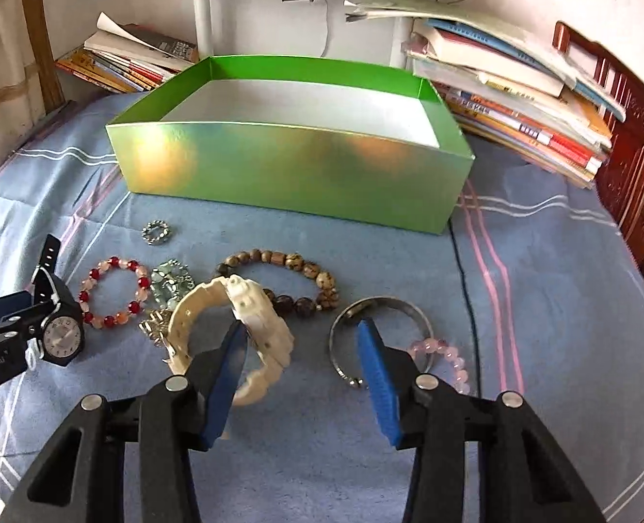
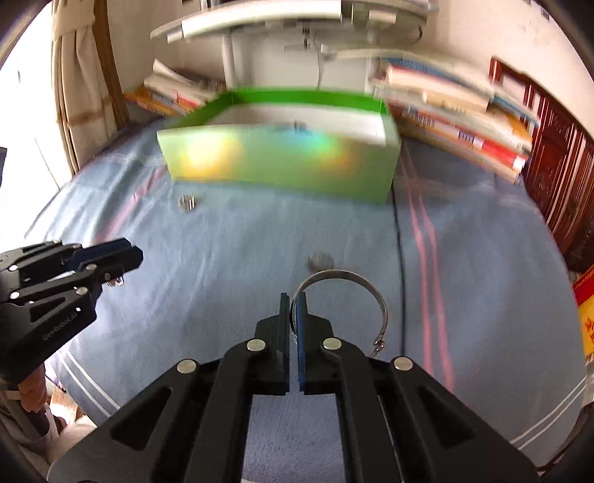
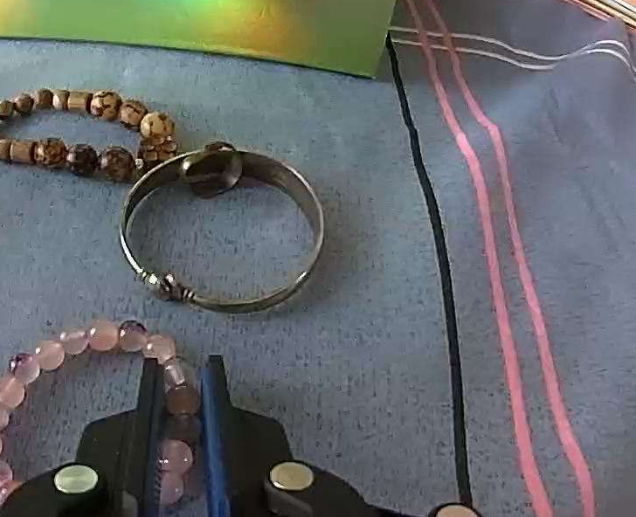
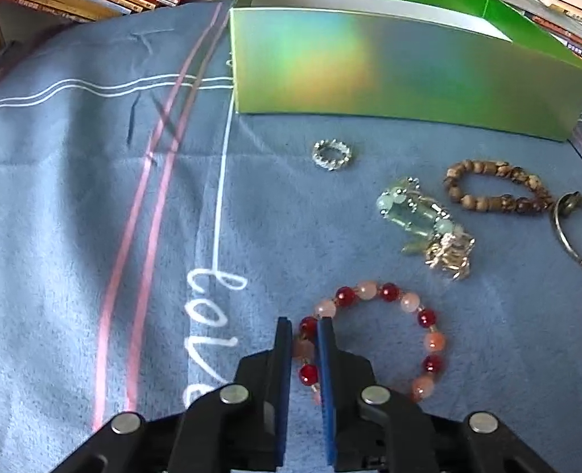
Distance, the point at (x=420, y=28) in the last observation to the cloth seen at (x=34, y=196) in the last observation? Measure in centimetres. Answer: 24.9 centimeters
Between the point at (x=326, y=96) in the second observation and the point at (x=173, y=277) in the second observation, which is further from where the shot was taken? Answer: the point at (x=326, y=96) in the second observation
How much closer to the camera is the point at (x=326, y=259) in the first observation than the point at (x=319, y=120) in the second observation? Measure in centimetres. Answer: 14.8 centimeters
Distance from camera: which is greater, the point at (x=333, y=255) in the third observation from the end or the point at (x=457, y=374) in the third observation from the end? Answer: the point at (x=333, y=255) in the third observation from the end
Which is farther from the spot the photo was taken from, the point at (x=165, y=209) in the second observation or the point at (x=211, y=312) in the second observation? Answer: the point at (x=165, y=209) in the second observation
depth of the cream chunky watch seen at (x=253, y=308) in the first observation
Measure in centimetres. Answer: 12.5 centimeters
